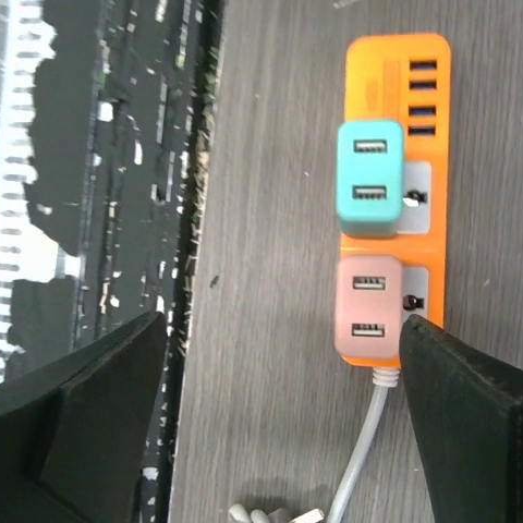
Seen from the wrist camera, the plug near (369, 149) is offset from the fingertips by 0.034 metres to the right.
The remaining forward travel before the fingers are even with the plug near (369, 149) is 0.068 metres.
